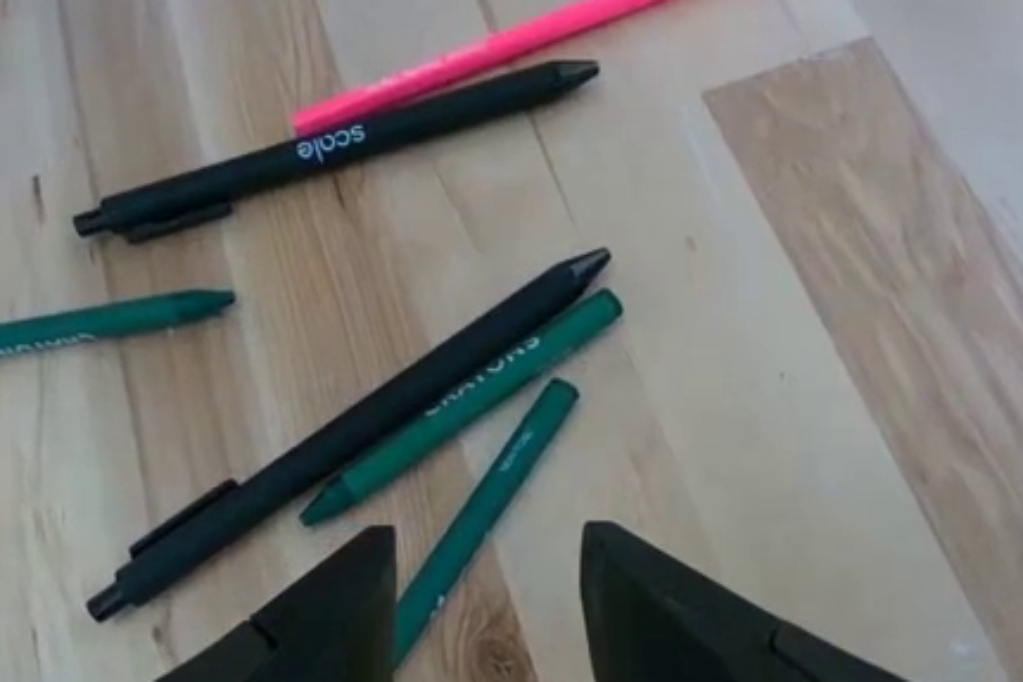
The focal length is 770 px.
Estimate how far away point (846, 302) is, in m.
0.18
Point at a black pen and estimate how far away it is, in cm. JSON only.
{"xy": [172, 205], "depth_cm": 20.4}
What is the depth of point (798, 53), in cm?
19.9
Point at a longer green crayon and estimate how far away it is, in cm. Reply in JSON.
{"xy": [594, 314], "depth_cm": 17.8}
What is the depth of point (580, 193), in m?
0.20
